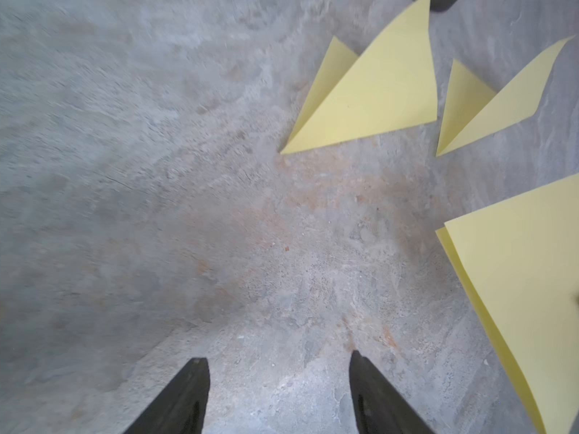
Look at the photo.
How far is the paper at (544,281) from the end of the gripper fingers?
The gap is 19.1 centimetres.

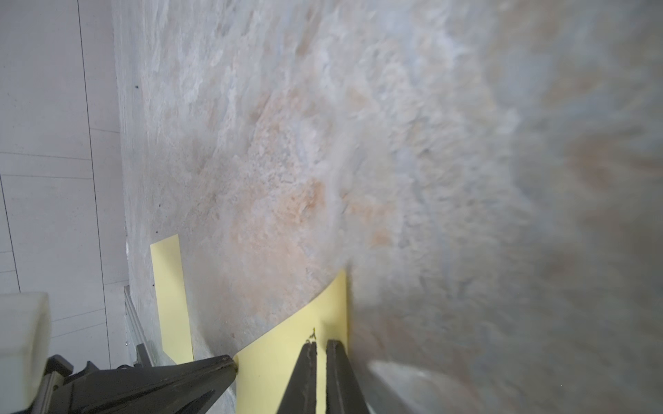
How far is the paper at (284,365) from the end of the gripper fingers?
The gap is 4.7 centimetres.

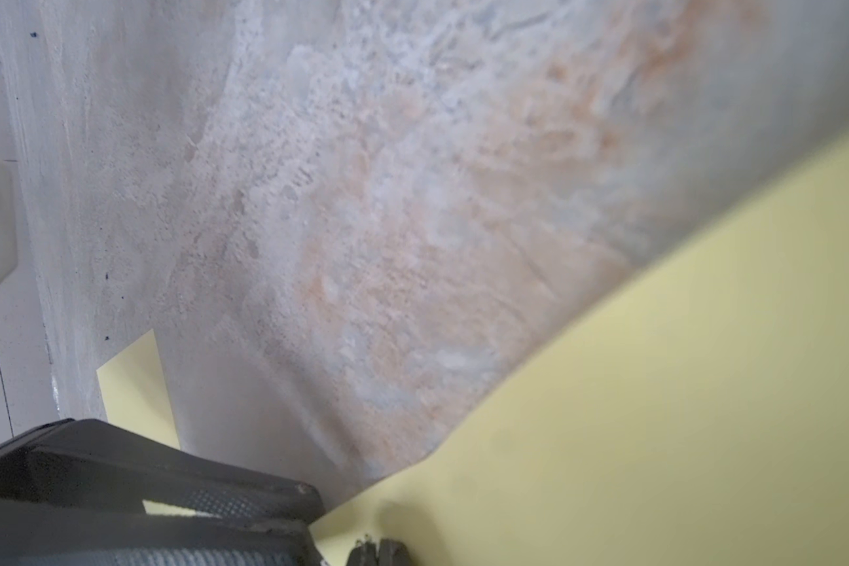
How far is the paper at (719,440) from the end of the gripper fingers?
The gap is 7.0 centimetres.

